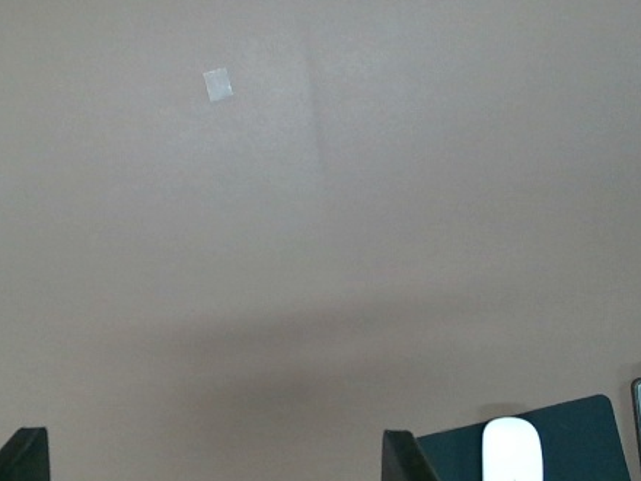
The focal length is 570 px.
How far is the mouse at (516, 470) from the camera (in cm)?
54.1
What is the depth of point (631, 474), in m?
0.567
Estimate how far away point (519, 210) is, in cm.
55.9
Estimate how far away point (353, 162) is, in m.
0.569
